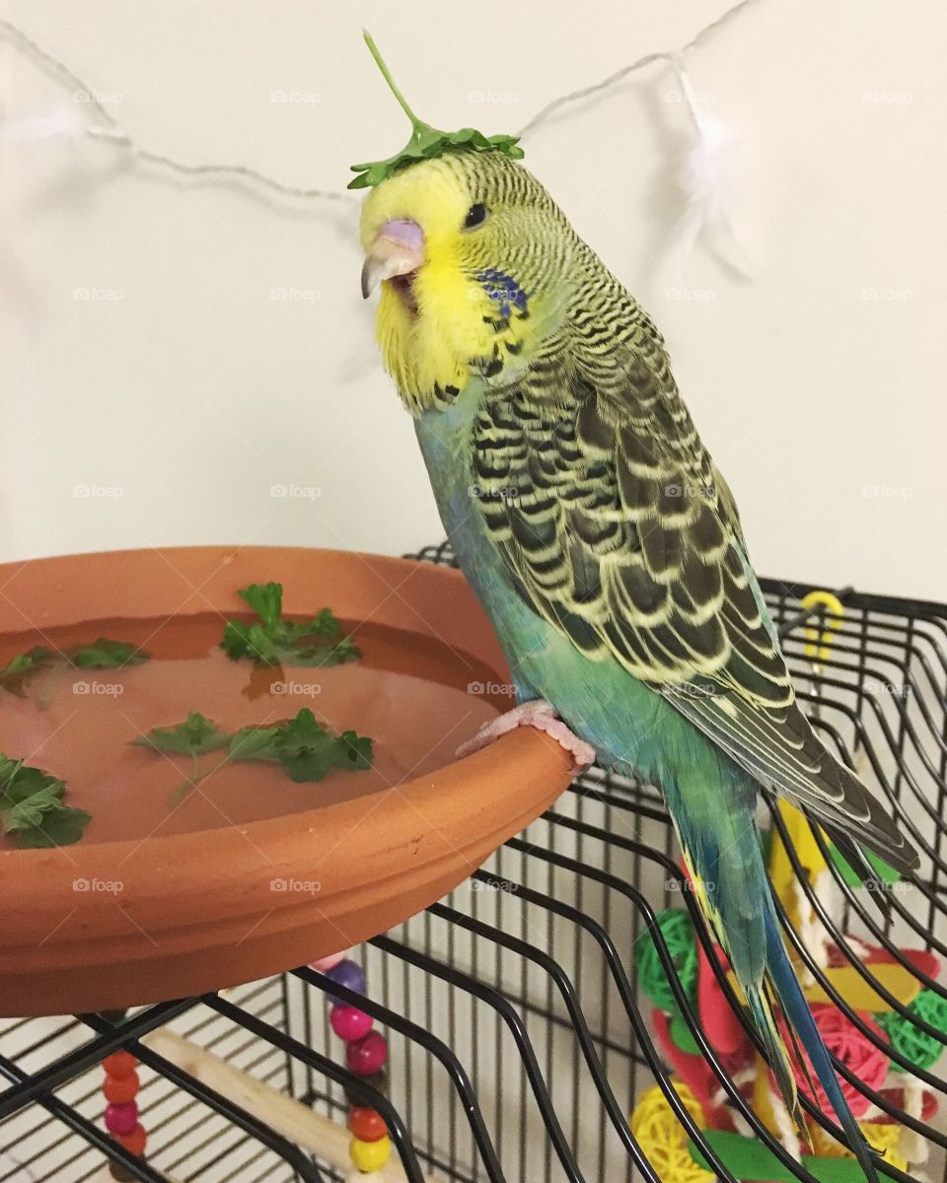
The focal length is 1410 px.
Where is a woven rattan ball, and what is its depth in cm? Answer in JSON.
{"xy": [680, 957], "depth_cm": 29.2}
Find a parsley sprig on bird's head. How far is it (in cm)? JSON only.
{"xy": [425, 140], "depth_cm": 22.3}
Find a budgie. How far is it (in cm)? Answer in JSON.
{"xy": [606, 539], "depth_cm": 22.4}
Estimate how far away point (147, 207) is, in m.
0.37
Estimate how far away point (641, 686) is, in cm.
22.6
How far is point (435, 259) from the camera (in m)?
0.23
